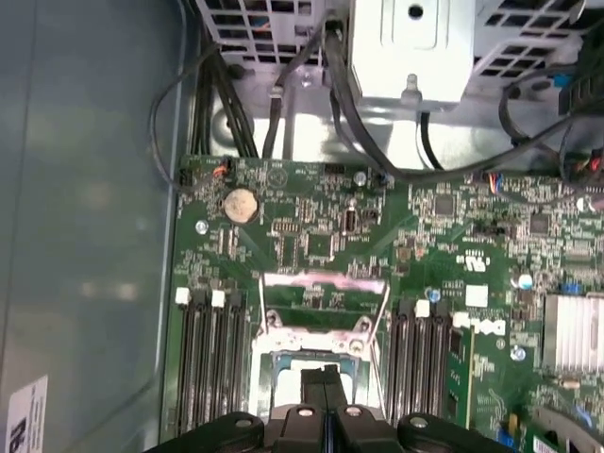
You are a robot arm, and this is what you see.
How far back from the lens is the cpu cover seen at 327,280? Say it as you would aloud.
twenty-three centimetres
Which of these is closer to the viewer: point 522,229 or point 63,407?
point 63,407
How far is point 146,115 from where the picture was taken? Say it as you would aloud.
nineteen centimetres
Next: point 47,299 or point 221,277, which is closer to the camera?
point 47,299
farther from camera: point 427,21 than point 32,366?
yes
